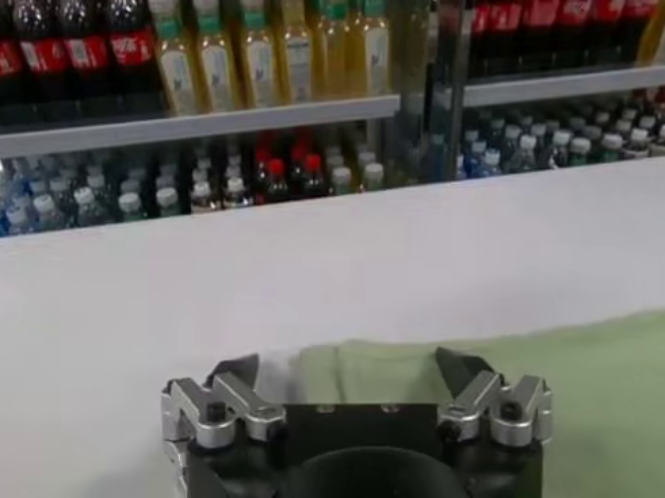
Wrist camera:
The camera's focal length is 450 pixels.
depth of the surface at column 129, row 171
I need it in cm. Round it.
The camera is 98 centimetres from the surface at column 129, row 171.
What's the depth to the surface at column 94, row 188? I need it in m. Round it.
Approximately 0.89 metres.
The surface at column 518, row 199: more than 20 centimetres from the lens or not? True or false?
true
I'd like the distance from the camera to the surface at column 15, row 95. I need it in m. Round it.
It's roughly 0.75 metres from the lens.
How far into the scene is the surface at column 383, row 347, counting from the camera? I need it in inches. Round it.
Somewhere near 9 inches.
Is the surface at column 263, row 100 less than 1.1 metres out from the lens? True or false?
true
